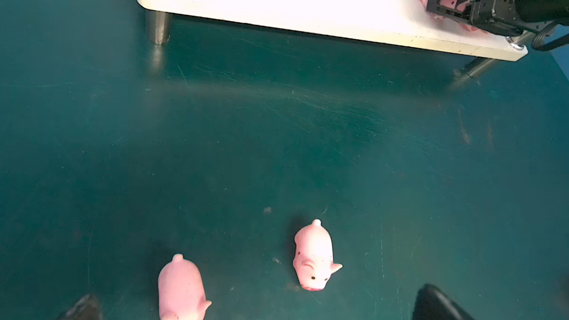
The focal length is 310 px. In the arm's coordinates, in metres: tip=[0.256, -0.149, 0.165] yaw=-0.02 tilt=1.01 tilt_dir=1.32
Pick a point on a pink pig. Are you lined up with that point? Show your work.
Pink pig: pixel (182, 294)
Where the gripper would land, going straight down: (183, 306)
Gap right in the picture ≈ -0.001 m
Gap up in the picture ≈ 0.007 m
Picture right, in the arm's axes = (cos(yaw), sin(yaw)) = (cos(-0.02), sin(-0.02)) = (1.000, -0.020)
Picture up, in the arm's axes = (-sin(yaw), cos(yaw)) = (0.020, 1.000)
Move = gap right × picture right + gap up × picture up = -0.001 × (1.000, -0.020) + 0.007 × (0.020, 1.000) = (-0.001, 0.007) m
New position = tip + move = (0.256, -0.149) + (-0.001, 0.007) = (0.255, -0.142) m
Length of the move = √((-0.001)² + 0.007²) = 0.007 m
Lined up (within 0.02 m)? 0.007 < 0.02, so yes
